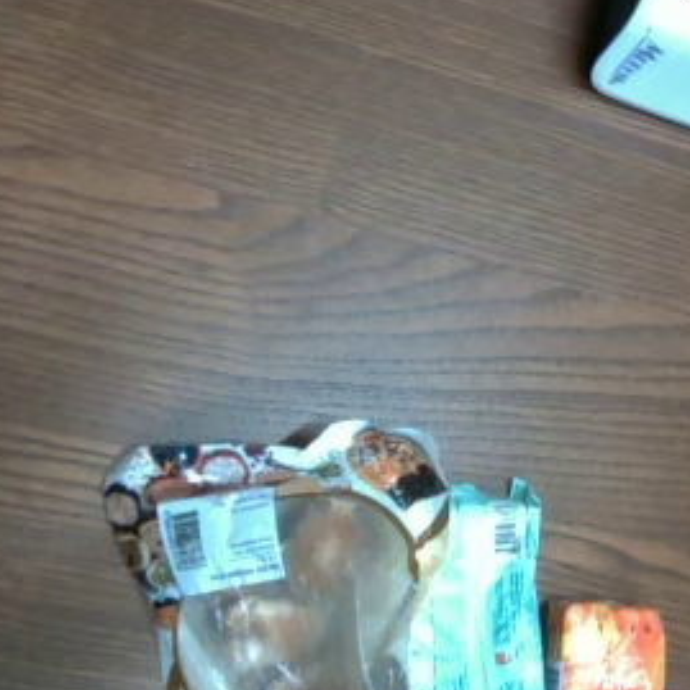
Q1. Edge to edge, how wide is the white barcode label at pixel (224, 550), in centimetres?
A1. 5 cm

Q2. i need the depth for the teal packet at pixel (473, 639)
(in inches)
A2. 15 in, roughly.

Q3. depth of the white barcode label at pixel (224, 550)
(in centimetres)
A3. About 34 cm.

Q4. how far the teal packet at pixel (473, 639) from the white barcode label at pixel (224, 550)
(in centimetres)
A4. Roughly 12 cm.

